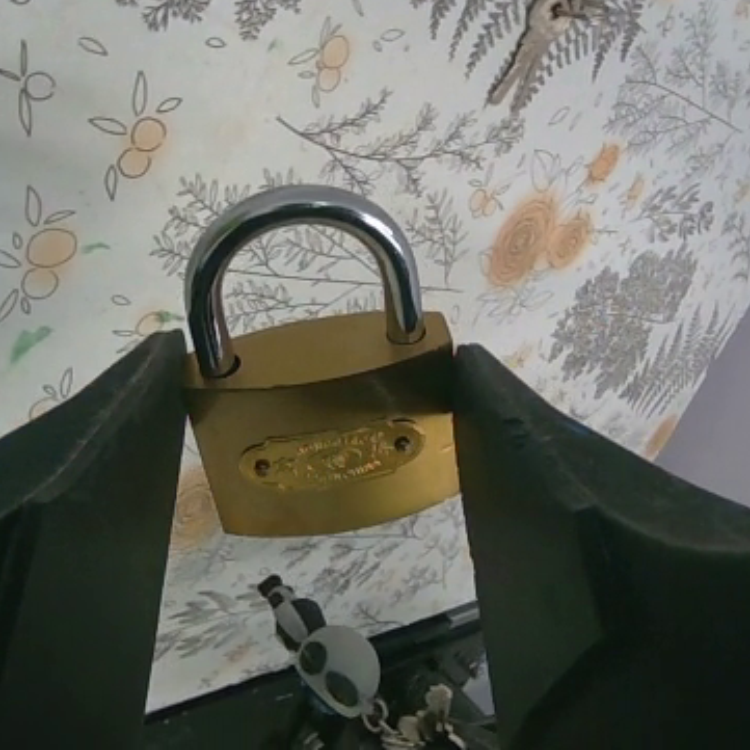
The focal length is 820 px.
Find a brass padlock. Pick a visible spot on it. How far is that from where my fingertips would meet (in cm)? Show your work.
Where the fingertips would meet: pixel (319, 357), depth ≈ 14.9 cm
Brass padlock: pixel (323, 422), depth ≈ 14.0 cm
Forward = object depth - fingertip depth = 14.0 - 14.9 = -0.9 cm
Right of the fingertips ≈ 0.1 cm
Down from the fingertips ≈ 1.0 cm
Straight-line distance = √(forward² + right² + down²) = √((-0.9)² + 0.1² + 1.0²) = 1.3 cm
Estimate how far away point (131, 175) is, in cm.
20.6
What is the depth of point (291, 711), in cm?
42.7
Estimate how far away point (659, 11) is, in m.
0.336
